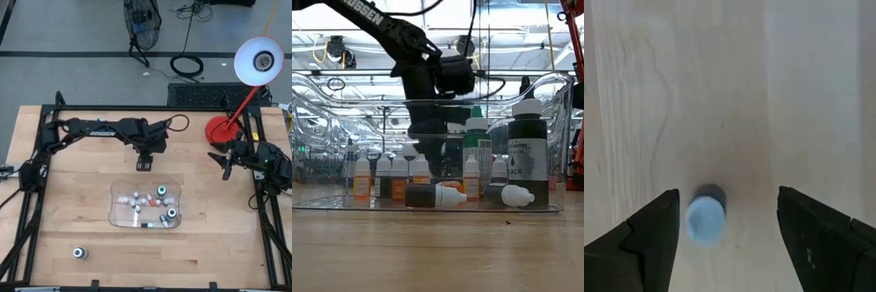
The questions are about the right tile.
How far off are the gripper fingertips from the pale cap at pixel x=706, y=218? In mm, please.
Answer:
13 millimetres.
